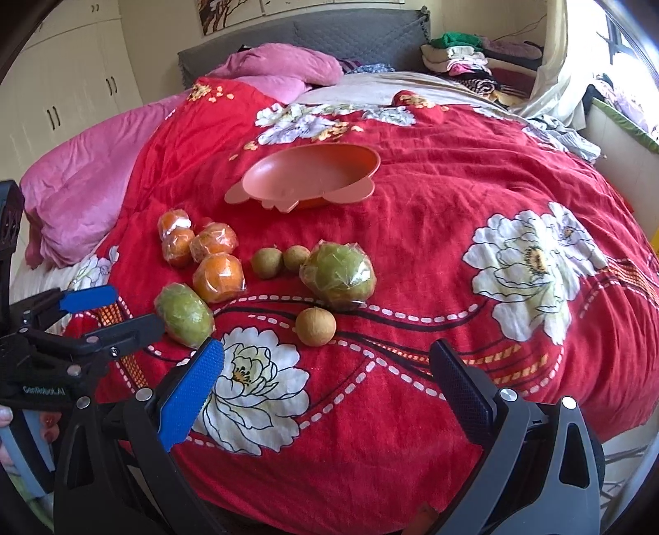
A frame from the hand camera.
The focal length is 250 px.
The Euclidean distance from the surface at [143, 280] to the surface at [189, 79] measures two hundred thirty-eight centimetres.
The image puts the surface at [228, 288] at a depth of eighteen centimetres.
The segment joining the surface at [205, 236] and the surface at [338, 130] has a length of twenty-eight centimetres.
The distance from the camera to the surface at [189, 79] is one hundred fifty-one centimetres.
